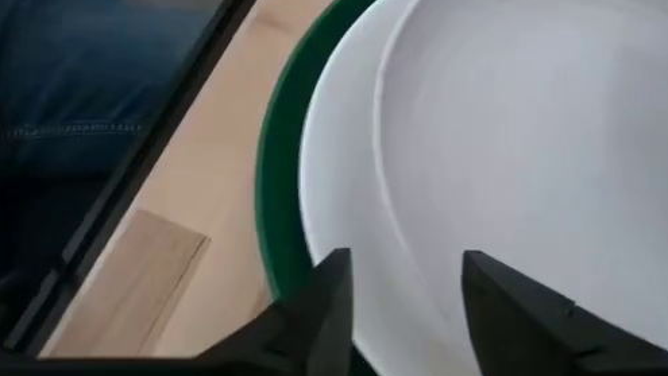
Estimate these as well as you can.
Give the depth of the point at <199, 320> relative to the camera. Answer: I'd estimate 0.203 m.
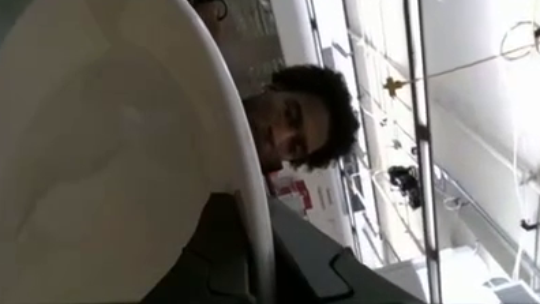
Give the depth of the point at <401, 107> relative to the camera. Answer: I'd estimate 4.212 m.
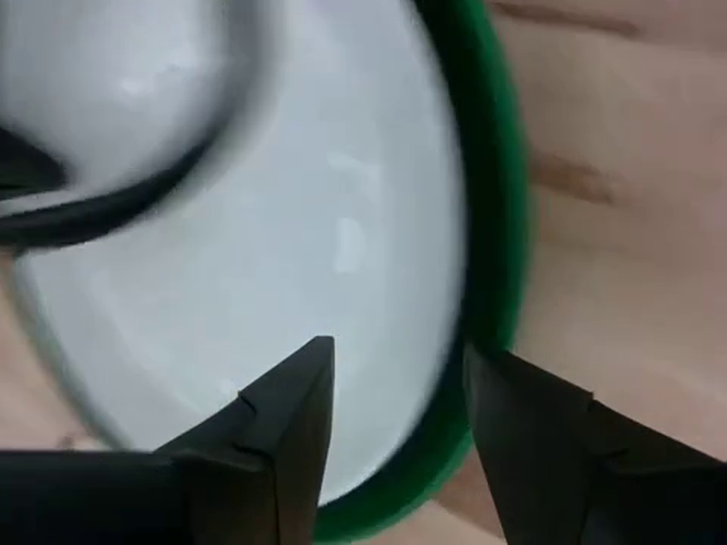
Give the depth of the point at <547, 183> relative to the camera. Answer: I'd estimate 0.151 m.
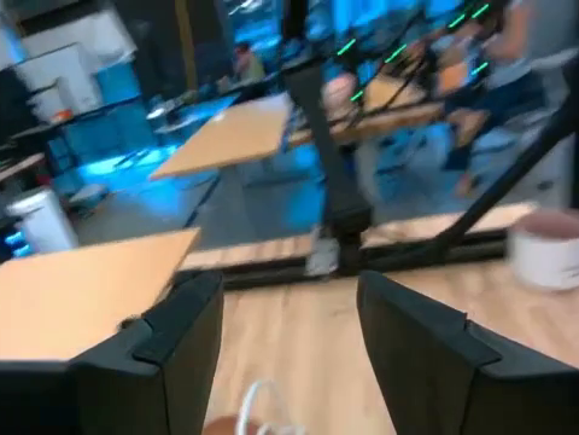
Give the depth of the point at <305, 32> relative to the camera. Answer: I'd estimate 0.637 m.
